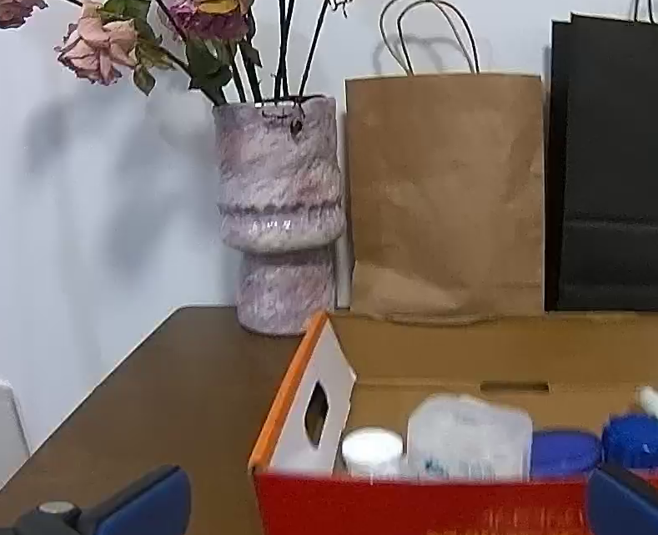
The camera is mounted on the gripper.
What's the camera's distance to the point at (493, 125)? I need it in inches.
It's about 24.0 inches away.
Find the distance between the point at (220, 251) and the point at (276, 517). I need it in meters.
Somewhere around 0.497 meters.
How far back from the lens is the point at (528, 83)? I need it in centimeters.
60.0 centimeters or so.
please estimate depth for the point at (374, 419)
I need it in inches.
Looks like 18.9 inches.
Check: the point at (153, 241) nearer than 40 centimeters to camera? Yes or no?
No.
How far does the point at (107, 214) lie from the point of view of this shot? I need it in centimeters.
Roughly 78.8 centimeters.
